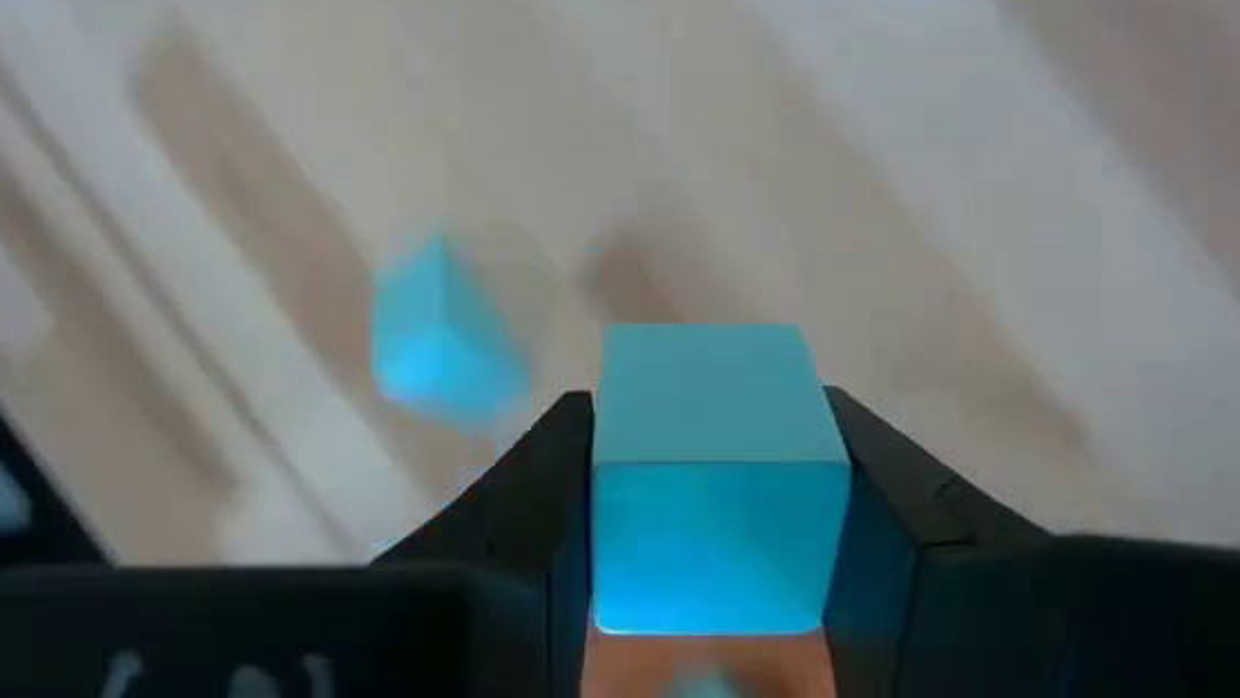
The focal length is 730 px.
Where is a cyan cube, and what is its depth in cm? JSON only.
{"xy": [719, 449], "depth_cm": 7.7}
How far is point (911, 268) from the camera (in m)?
0.185
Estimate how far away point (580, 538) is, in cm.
7.7
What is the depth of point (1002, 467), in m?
0.188
